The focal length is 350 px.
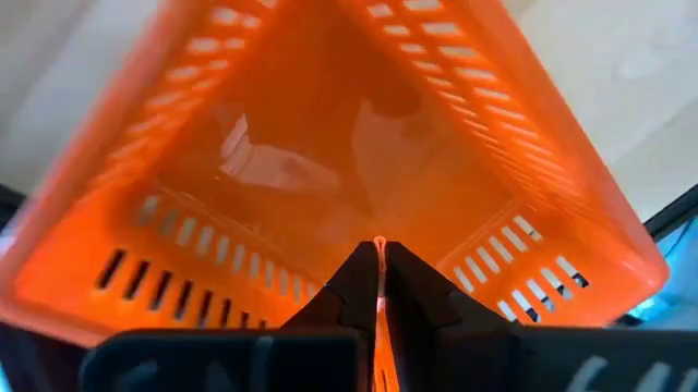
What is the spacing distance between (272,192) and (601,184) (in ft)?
0.34

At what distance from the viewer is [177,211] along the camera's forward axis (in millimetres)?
126

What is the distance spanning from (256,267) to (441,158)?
0.09 meters

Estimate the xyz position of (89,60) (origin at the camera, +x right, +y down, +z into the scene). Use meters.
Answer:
(-0.077, -0.041, 0.103)

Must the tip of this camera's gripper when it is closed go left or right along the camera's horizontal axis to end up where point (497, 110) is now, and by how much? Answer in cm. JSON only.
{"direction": "right", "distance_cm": 2.8}

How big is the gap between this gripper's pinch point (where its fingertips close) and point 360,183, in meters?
0.04

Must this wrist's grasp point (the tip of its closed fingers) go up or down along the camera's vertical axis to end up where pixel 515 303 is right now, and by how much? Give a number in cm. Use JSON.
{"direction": "down", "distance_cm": 2.3}

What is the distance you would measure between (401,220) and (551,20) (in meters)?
0.09

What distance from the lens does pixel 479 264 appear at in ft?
0.52

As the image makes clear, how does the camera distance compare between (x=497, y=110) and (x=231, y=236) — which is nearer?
(x=497, y=110)

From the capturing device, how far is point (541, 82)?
0.223 feet

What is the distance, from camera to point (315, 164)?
0.13 meters

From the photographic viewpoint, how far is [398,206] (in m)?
0.15

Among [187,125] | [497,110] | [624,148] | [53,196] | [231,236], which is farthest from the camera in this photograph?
[624,148]

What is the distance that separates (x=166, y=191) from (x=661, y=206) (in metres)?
0.24

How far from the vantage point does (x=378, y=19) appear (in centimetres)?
10.4

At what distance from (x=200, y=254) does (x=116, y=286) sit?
0.102 feet

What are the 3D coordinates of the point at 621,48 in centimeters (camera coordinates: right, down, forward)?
(10.3, -5.7, 13.3)

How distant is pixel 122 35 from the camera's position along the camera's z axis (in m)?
0.10

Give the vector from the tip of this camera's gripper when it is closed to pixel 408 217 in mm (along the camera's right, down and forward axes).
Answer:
(14, -11, 43)

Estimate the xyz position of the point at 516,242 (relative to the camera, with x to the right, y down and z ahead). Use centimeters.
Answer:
(7.1, 1.9, 15.1)

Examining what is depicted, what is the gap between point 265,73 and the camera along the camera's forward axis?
0.11 metres

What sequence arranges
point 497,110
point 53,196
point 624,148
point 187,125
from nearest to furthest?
point 53,196 → point 497,110 → point 187,125 → point 624,148

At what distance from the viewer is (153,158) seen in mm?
114

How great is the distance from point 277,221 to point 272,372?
0.11 meters

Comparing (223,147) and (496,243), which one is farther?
(496,243)

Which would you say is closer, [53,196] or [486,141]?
[53,196]
